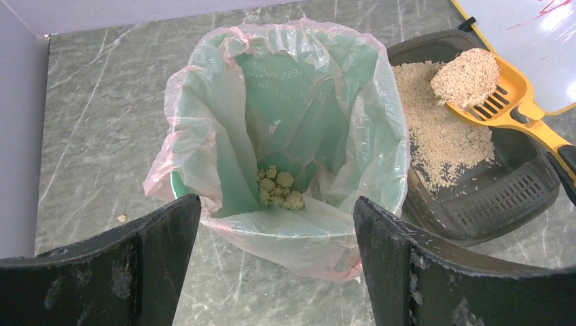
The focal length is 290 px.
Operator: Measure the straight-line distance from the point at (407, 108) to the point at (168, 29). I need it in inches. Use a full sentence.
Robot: The point at (407, 108) and the point at (168, 29) sit about 20.5 inches from each other.
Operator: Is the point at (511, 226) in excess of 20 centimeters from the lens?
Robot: Yes
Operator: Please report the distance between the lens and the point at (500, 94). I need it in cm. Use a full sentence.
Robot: The estimated depth of the point at (500, 94) from the camera is 41.2 centimeters.
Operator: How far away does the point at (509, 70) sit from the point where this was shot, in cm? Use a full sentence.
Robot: The depth of the point at (509, 70) is 40.5 centimeters.
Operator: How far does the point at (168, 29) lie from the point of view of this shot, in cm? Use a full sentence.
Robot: The z-distance from the camera to the point at (168, 29) is 62.3 centimeters.
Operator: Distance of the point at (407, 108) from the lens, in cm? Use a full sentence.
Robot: The distance from the camera to the point at (407, 108) is 55.6 centimeters.
